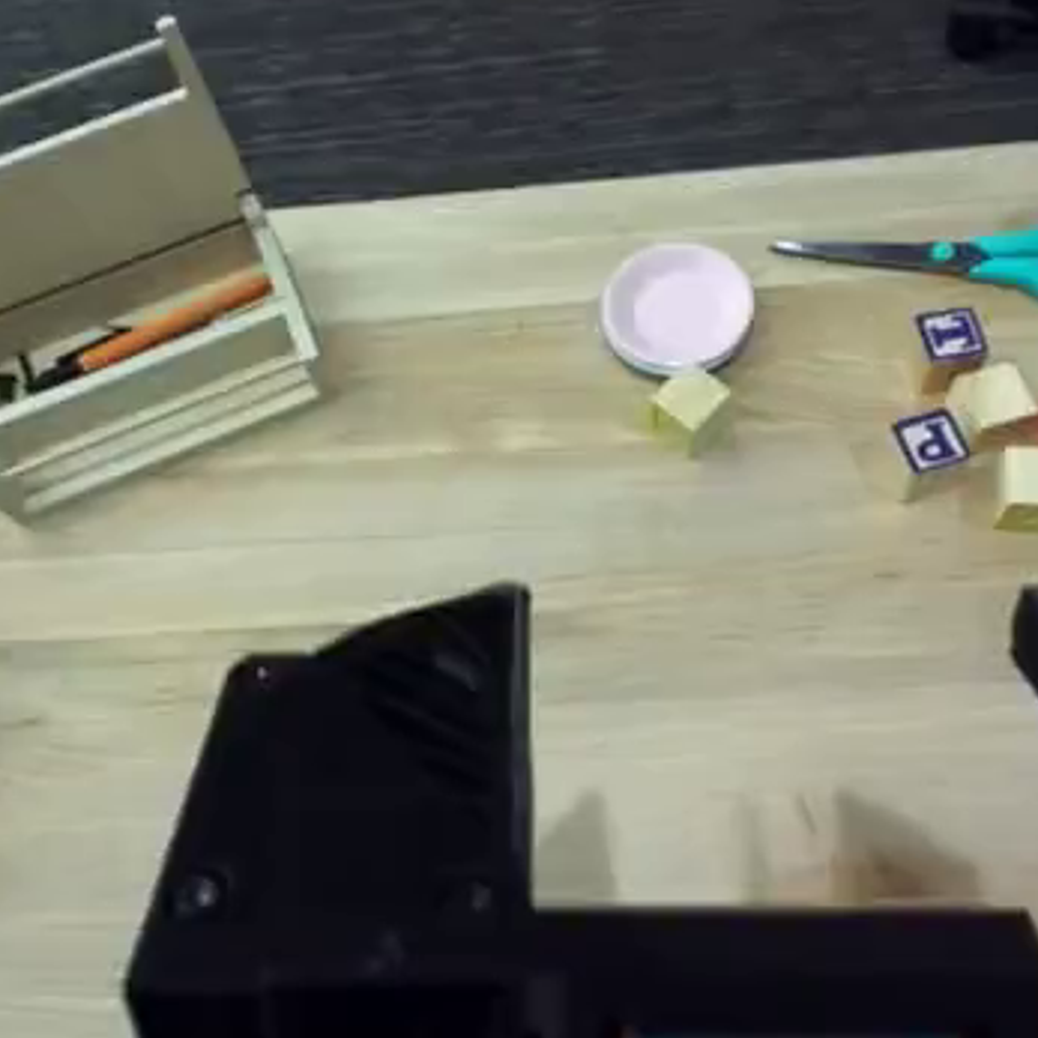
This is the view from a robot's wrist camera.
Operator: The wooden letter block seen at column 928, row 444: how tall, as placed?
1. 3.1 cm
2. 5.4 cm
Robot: 1. 3.1 cm
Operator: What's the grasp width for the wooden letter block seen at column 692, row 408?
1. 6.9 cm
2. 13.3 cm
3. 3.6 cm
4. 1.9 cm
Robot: 3. 3.6 cm
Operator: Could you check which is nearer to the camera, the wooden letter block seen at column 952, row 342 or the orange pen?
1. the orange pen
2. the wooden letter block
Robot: 2. the wooden letter block
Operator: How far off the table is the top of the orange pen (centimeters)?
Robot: 1.9 cm
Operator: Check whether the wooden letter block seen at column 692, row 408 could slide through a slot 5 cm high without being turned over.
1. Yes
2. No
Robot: 1. Yes
